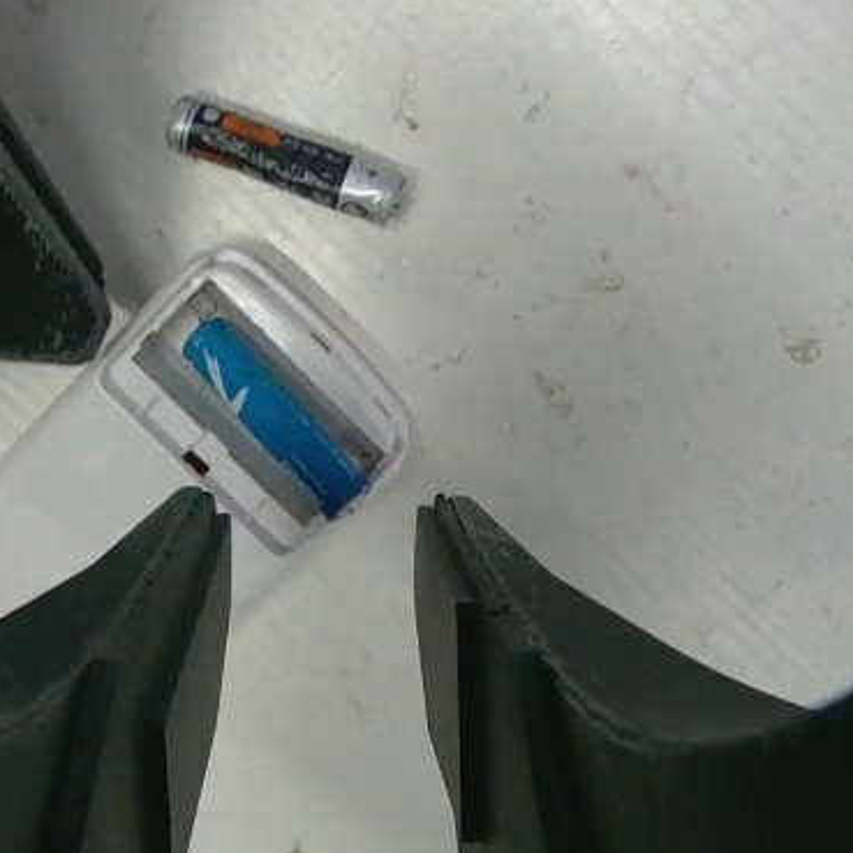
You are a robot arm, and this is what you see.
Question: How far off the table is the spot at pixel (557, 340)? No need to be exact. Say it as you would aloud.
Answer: Zero centimetres

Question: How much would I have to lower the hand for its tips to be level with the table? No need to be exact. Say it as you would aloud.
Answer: Five centimetres

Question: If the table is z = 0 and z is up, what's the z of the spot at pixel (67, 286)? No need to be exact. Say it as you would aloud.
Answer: Three centimetres

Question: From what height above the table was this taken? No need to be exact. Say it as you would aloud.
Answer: Eighteen centimetres

